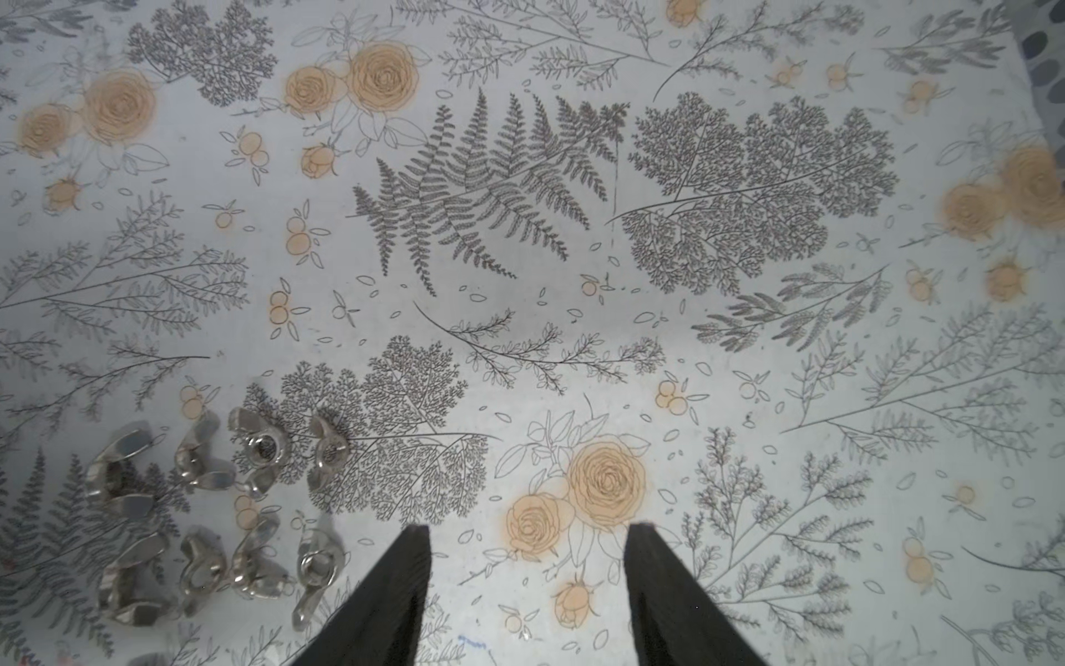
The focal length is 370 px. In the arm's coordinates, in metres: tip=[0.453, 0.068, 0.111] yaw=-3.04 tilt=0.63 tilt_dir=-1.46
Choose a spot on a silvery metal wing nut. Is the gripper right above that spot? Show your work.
Silvery metal wing nut: pixel (108, 493)
Going straight down, the gripper lands at: (530, 475)
Error right in the image ≈ -0.195 m
Error up in the image ≈ -0.007 m
Image right, in the arm's axes = (cos(yaw), sin(yaw)) = (cos(-3.04), sin(-3.04)) = (-0.995, -0.101)
Image up, in the arm's axes = (-sin(yaw), cos(yaw)) = (0.101, -0.995)
Move = error right * image right + error up * image up = -0.195 * (-0.995, -0.101) + (-0.007) * (0.101, -0.995) = (0.193, 0.027) m
Goal = tip + move = (0.453, 0.068) + (0.193, 0.027) = (0.646, 0.095) m
Length of the move = sqrt(0.193^2 + 0.027^2) = 0.195 m
Lined up (within 0.02 m)? 0.195 >= 0.02, so no
